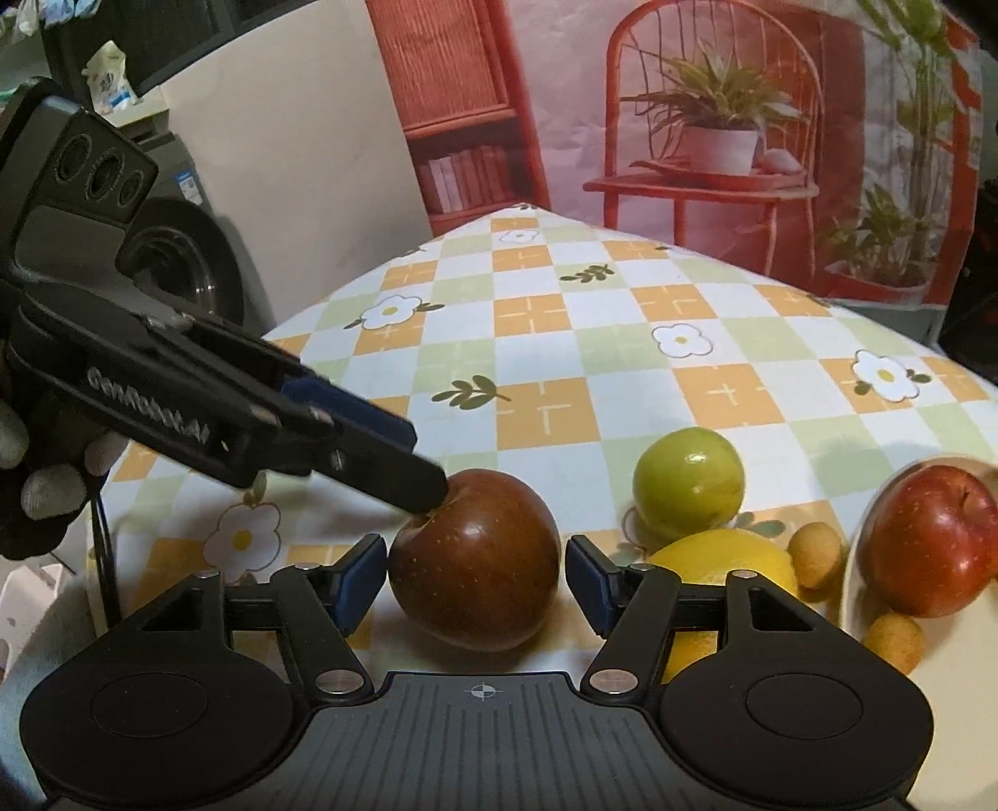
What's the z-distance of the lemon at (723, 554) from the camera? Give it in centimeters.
12 cm
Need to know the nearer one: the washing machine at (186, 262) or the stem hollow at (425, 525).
the stem hollow
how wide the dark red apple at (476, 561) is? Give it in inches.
2 in
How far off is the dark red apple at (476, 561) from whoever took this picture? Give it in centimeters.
12 cm
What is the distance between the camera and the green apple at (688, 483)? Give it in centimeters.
16 cm
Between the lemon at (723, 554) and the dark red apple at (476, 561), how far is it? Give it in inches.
3 in
